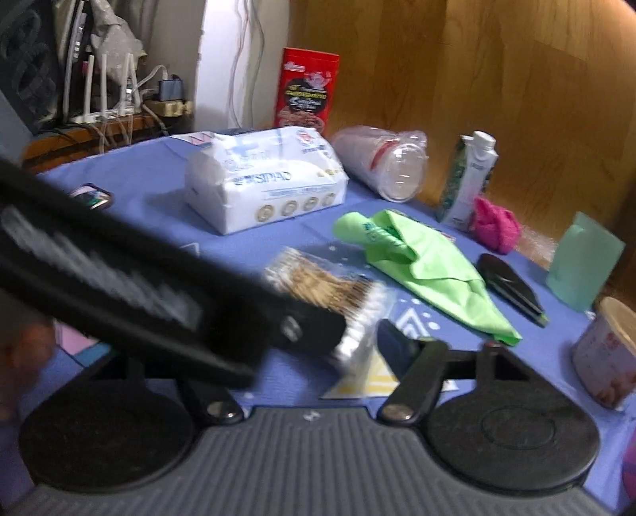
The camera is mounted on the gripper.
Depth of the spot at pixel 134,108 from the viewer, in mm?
Looks like 579 mm.

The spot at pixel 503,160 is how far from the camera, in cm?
Approximately 36.9 cm.

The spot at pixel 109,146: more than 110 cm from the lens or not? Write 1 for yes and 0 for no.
0

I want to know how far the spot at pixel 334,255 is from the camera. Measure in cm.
24.7 cm or so.

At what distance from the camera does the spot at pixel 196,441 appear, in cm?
It's 4.6 cm away.

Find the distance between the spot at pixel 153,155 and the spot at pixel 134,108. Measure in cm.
33.4 cm

